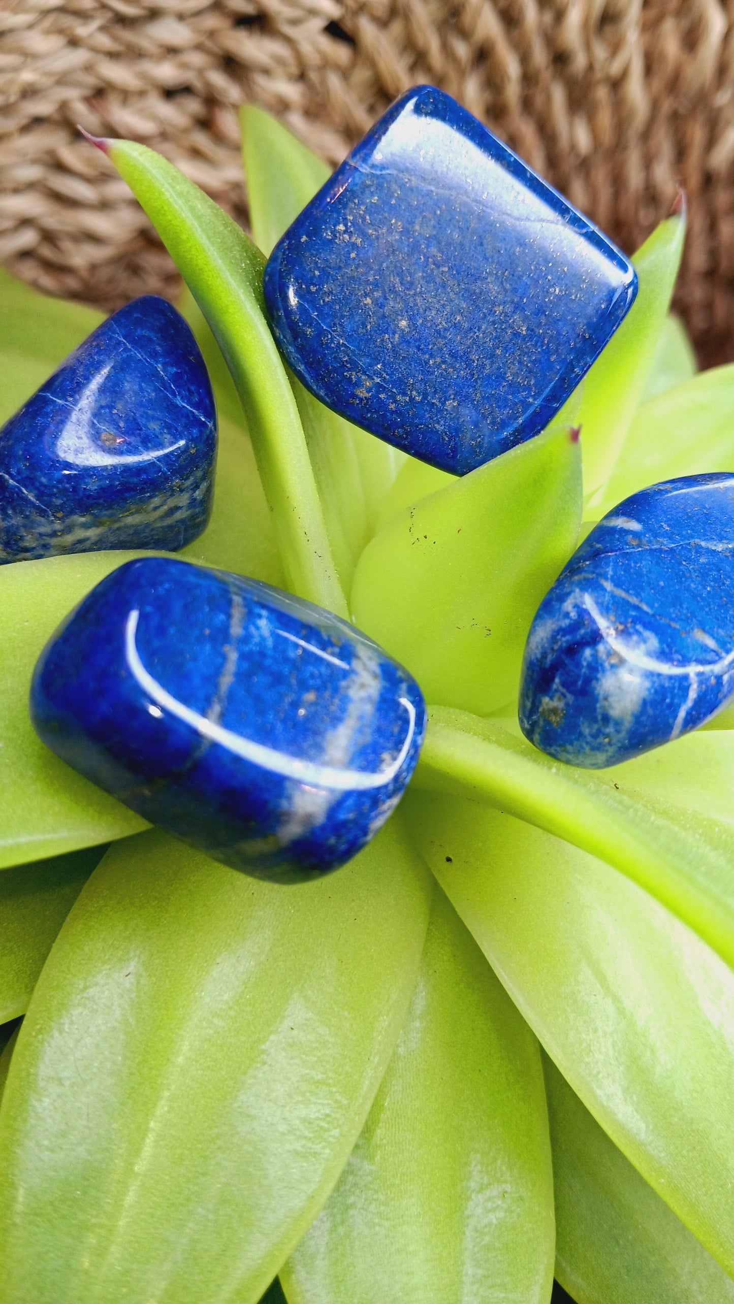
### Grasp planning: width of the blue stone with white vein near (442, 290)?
Roughly 0.9 in.

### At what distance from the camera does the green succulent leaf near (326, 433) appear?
Roughly 5.0 in.

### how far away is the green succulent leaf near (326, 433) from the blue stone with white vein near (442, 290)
Roughly 0.7 in.

